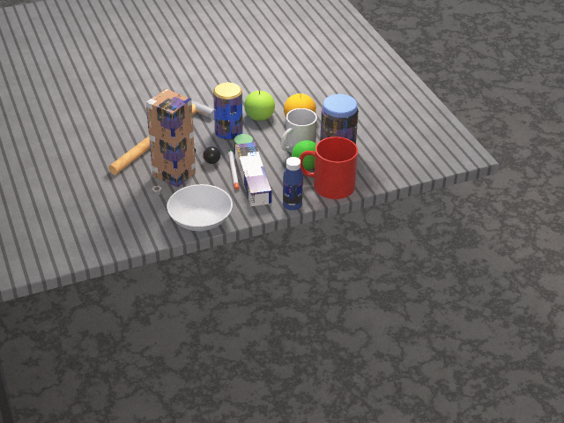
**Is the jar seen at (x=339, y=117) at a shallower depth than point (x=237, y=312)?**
yes

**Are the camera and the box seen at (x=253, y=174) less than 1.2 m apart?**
no

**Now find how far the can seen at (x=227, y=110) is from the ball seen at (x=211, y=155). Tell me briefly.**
Just about 0.12 m.

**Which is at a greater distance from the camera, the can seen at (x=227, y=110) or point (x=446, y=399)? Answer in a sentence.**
Point (x=446, y=399) is the farther one.

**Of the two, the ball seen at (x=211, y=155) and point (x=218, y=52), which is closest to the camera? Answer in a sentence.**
That's the ball seen at (x=211, y=155).

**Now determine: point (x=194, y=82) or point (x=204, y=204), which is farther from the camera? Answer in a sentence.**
Point (x=194, y=82) is deeper.

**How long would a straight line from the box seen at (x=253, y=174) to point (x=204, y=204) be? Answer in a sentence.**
The distance is about 0.13 m.

